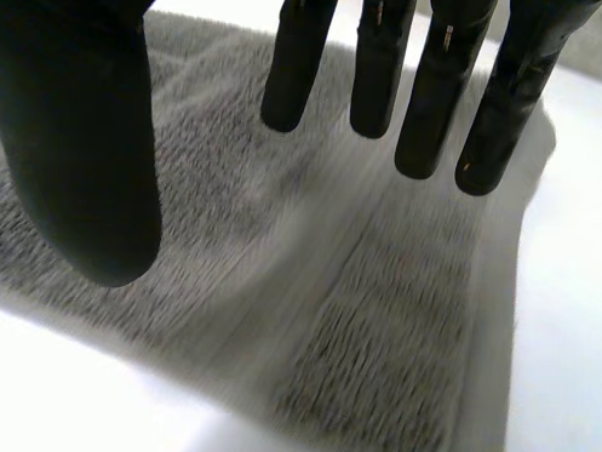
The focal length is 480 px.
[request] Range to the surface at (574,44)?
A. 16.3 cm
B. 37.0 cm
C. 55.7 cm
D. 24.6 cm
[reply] C. 55.7 cm
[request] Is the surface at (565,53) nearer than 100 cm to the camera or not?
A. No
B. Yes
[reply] B. Yes
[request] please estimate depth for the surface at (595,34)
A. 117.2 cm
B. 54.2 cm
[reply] B. 54.2 cm
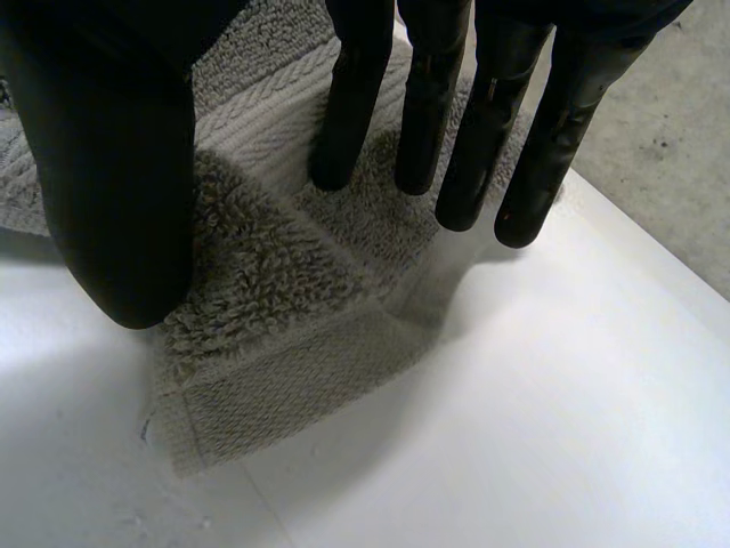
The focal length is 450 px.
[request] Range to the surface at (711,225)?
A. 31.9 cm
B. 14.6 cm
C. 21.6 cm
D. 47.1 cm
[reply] D. 47.1 cm
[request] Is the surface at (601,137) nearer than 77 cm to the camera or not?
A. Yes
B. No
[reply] A. Yes
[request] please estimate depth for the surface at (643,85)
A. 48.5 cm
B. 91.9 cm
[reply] A. 48.5 cm
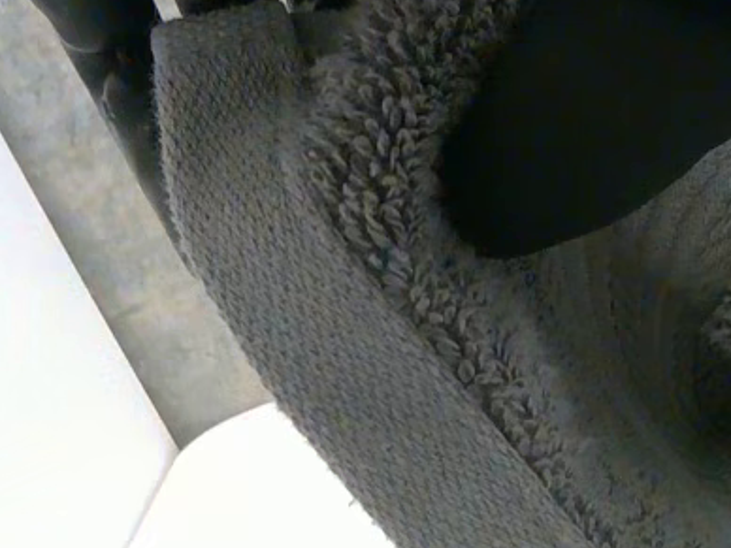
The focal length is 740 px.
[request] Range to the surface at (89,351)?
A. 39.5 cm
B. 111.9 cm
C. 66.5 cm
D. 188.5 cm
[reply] C. 66.5 cm
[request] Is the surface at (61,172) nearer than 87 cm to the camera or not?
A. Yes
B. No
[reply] A. Yes
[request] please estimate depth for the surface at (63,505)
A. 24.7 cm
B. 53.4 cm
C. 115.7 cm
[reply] B. 53.4 cm
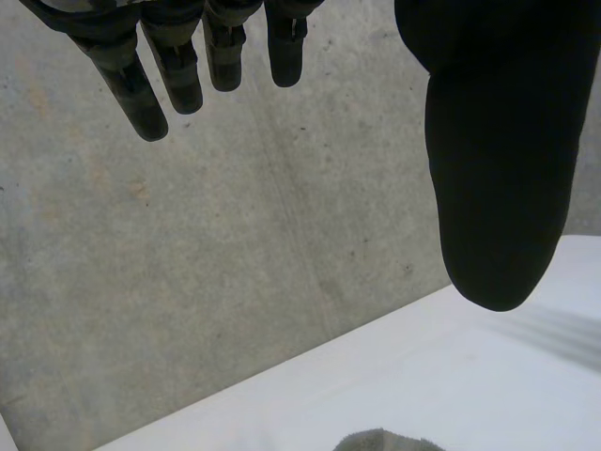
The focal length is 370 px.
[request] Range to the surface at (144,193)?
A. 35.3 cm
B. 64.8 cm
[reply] B. 64.8 cm
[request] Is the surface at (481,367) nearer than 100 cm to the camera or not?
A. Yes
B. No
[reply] A. Yes
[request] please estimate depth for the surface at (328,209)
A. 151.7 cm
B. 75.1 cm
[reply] B. 75.1 cm
